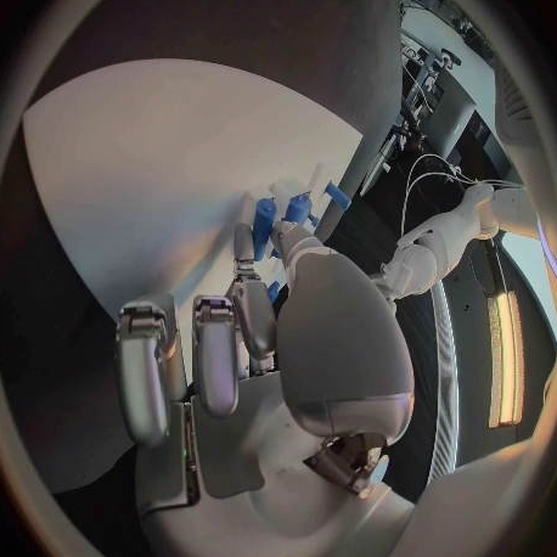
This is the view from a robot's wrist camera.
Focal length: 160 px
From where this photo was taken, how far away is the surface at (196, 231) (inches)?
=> The surface at (196, 231) sits about 3.9 inches away.
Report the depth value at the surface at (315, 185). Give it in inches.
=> The depth is 8.0 inches.
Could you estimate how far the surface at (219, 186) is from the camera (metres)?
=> Roughly 0.093 metres.
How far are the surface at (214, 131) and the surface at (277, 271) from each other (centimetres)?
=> 27.8 centimetres or so.
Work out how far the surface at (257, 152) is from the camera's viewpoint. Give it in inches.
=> The depth is 3.9 inches.
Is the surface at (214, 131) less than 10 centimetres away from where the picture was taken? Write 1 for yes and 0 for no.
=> 1
